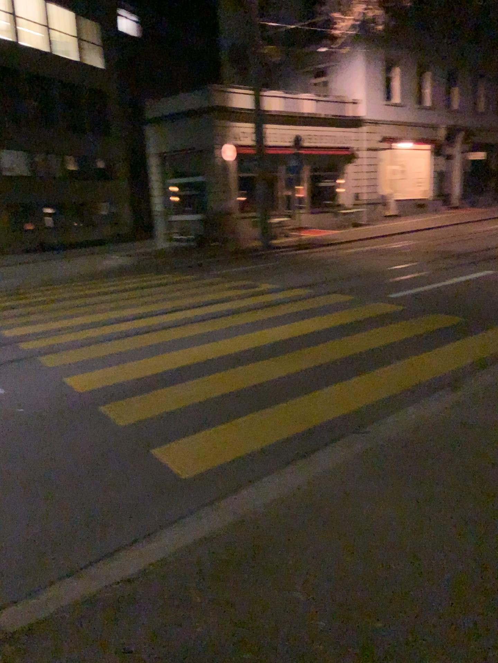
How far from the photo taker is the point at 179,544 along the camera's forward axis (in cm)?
290

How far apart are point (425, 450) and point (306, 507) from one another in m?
1.08

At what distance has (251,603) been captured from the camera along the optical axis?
7.66 ft

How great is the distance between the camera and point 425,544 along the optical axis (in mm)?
2689

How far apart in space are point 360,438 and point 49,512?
219 centimetres

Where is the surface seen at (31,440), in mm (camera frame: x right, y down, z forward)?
(-1669, 895, 4250)

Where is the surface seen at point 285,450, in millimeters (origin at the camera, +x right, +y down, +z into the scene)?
(270, 913, 3980)

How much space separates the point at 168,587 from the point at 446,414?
2.69 m

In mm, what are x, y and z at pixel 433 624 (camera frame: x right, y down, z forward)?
(719, 1165, 2141)

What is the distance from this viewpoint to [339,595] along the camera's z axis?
235 centimetres

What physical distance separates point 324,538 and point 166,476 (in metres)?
1.30

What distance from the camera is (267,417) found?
178 inches

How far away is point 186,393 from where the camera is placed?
4969 millimetres

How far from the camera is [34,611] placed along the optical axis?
2.41 meters

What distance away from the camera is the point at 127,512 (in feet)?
10.8

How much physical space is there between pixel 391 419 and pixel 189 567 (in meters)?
2.25

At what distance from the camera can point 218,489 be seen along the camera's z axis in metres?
3.49
